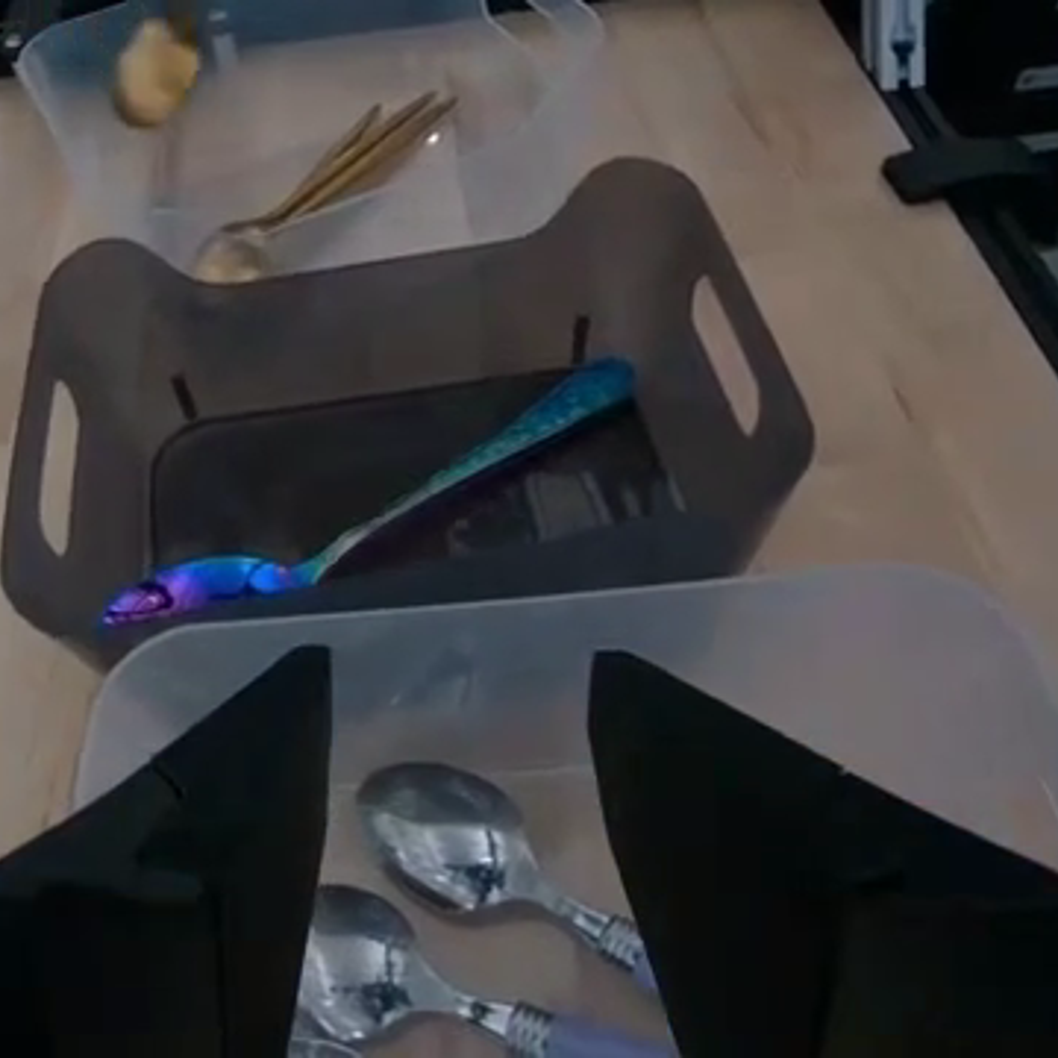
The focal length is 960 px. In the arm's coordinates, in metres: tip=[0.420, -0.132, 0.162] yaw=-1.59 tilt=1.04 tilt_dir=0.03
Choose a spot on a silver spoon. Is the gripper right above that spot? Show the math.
Silver spoon: pixel (374, 985)
Spot straight below the gripper: (486, 1026)
Error right in the picture ≈ -0.027 m
Error up in the picture ≈ 0.009 m
Picture right, in the arm's axes = (cos(yaw), sin(yaw)) = (cos(-1.59), sin(-1.59)) = (-0.019, -1.000)
Picture up, in the arm's axes = (-sin(yaw), cos(yaw)) = (1.000, -0.019)
Move = error right × picture right + error up × picture up = -0.027 × (-0.019, -1.000) + 0.009 × (1.000, -0.019) = (0.010, 0.027) m
New position = tip + move = (0.420, -0.132) + (0.010, 0.027) = (0.430, -0.105) m
Distance to move = √(0.010² + 0.027²) = 0.029 m
Lined up (within 0.02 m)? 0.029 ≥ 0.02, so no
